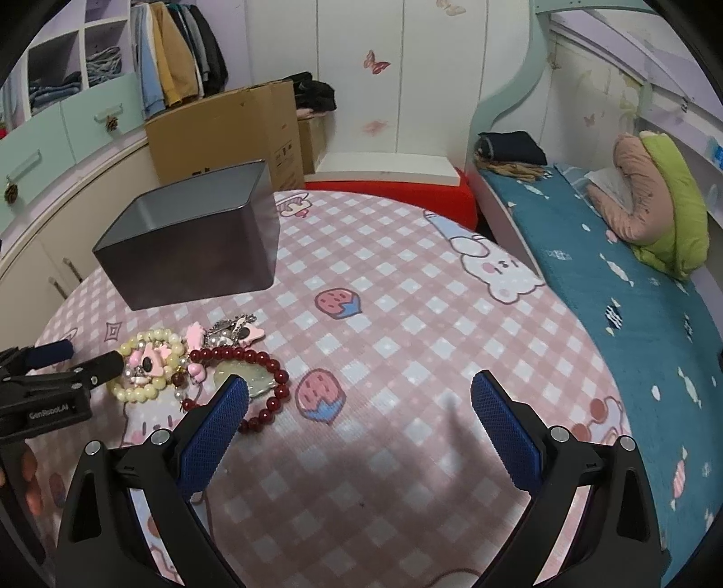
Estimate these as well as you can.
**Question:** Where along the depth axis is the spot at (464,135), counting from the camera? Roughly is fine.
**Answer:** around 120 cm

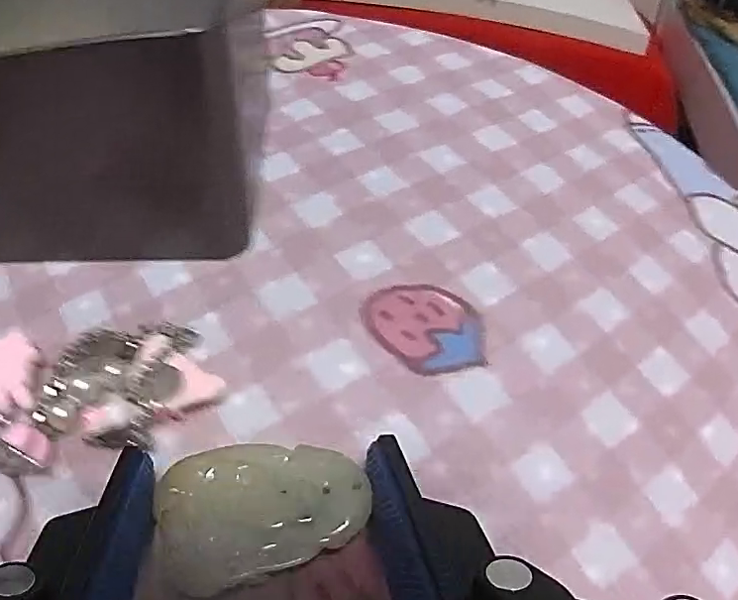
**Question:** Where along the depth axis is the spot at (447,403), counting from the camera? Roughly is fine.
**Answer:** around 14 cm

